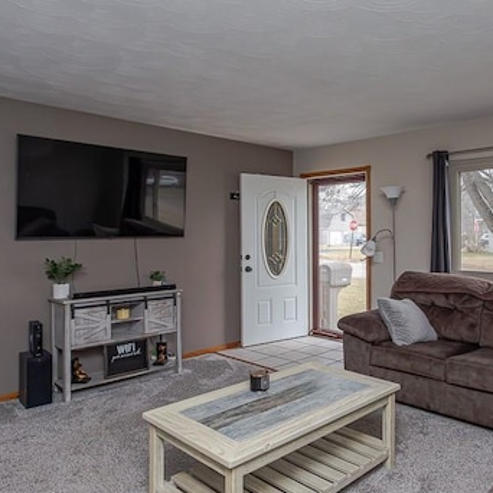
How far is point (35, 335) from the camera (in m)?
3.644
